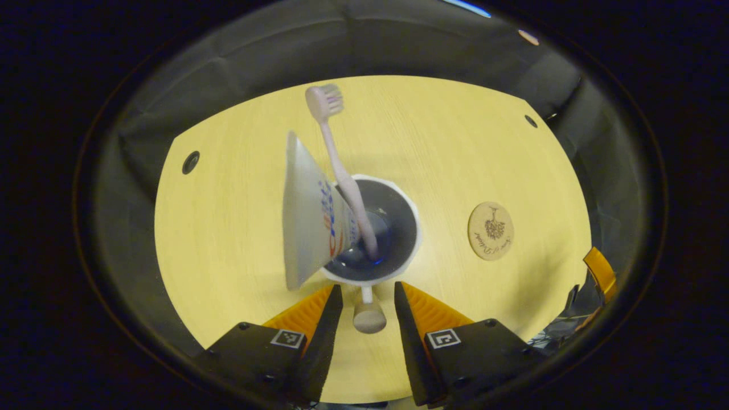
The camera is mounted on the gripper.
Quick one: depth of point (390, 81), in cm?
30.6 cm
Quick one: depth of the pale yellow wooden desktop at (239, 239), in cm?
20.4 cm
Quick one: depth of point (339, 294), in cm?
13.5 cm
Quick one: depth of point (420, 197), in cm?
23.1 cm
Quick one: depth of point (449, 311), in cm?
9.0 cm
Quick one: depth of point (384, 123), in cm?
26.6 cm
